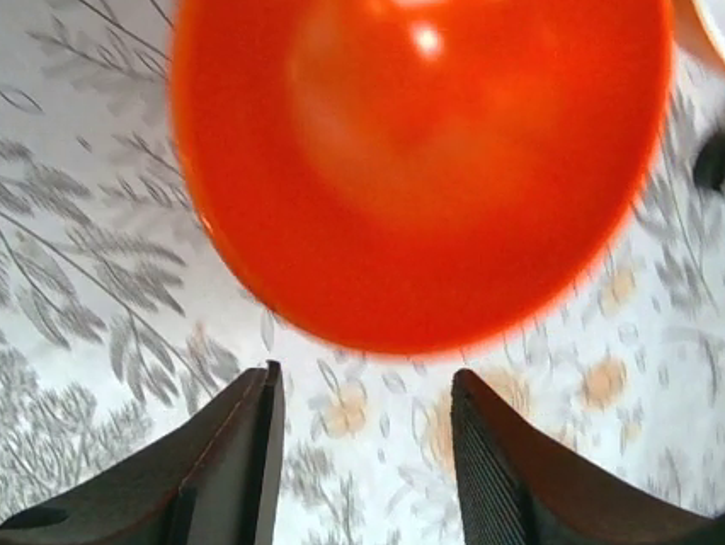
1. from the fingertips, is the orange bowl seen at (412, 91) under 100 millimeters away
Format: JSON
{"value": true}
